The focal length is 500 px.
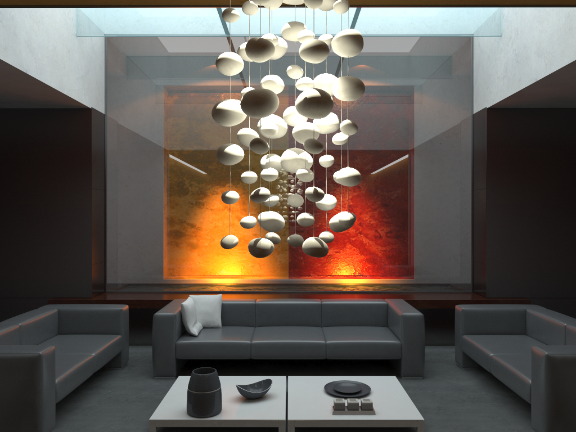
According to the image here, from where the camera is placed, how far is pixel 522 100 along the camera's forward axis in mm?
5901

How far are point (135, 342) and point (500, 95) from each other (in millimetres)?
5381

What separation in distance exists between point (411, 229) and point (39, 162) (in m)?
4.91

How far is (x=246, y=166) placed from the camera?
6771 mm

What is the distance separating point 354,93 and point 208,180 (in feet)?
16.0

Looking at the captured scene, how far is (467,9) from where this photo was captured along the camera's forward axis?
5.84 m

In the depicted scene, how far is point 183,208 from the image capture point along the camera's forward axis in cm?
677

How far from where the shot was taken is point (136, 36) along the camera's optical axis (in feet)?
19.2

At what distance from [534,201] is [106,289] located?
572 cm

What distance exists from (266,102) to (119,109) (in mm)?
5419

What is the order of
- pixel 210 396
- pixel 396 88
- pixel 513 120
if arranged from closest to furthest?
pixel 210 396 → pixel 513 120 → pixel 396 88

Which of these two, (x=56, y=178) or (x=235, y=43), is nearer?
(x=56, y=178)

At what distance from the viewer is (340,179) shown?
2127mm

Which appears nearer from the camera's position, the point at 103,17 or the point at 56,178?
the point at 103,17

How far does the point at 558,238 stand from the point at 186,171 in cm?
489

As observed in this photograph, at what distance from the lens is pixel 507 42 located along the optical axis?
5699mm

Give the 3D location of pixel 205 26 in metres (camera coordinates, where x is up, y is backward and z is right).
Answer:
(2.22, -5.84, -0.97)

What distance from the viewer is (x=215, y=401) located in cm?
371

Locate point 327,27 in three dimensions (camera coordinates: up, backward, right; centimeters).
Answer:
(221, -584, 46)

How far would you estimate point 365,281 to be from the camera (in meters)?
6.77

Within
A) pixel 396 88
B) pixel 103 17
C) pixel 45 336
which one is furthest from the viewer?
pixel 396 88

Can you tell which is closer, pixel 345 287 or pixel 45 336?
pixel 45 336

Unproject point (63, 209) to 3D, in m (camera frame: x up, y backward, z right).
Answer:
(0.08, -6.30, -2.84)
